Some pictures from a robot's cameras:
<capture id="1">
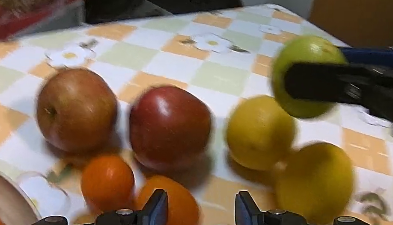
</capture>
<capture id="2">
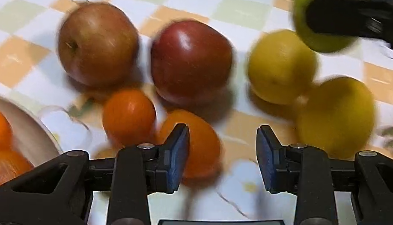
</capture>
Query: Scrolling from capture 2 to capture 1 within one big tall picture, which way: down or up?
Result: up
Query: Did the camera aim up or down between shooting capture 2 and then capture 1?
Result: up
